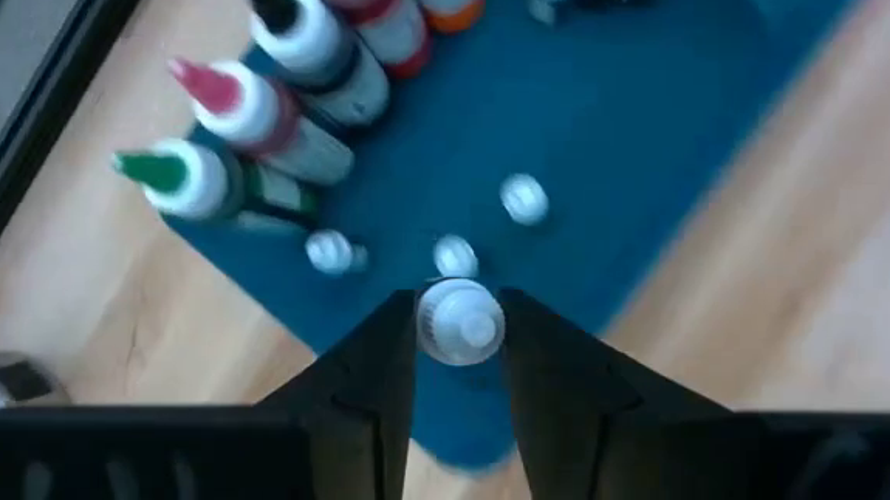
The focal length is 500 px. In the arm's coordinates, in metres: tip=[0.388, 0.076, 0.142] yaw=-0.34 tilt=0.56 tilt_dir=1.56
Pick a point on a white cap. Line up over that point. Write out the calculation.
White cap: at (457, 302)
Going straight down, the gripper lands at: (461, 313)
Offset right in the picture ≈ 0.000 m
Offset up in the picture ≈ 0.002 m
Picture right, in the arm's axes = (cos(yaw), sin(yaw)) = (cos(-0.34), sin(-0.34)) = (0.943, -0.333)
Picture up, in the arm's axes = (-sin(yaw), cos(yaw)) = (0.333, 0.943)
Move = offset right × picture right + offset up × picture up = 0.000 × (0.943, -0.333) + 0.002 × (0.333, 0.943) = (0.001, 0.002) m
New position = tip + move = (0.388, 0.076) + (0.001, 0.002) = (0.389, 0.078) m
Distance to move = √(0.001² + 0.002²) = 0.002 m
Lined up before moving (within 0.02 m)? 0.002 < 0.02, so yes
